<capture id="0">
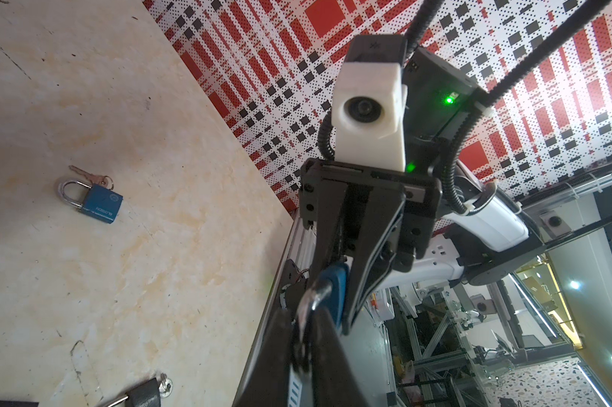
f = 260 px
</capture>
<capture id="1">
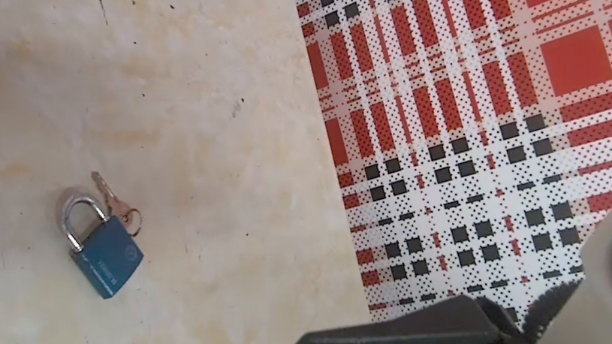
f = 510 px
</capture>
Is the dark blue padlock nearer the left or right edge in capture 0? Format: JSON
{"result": "left"}

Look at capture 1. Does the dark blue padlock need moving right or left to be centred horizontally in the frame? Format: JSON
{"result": "right"}

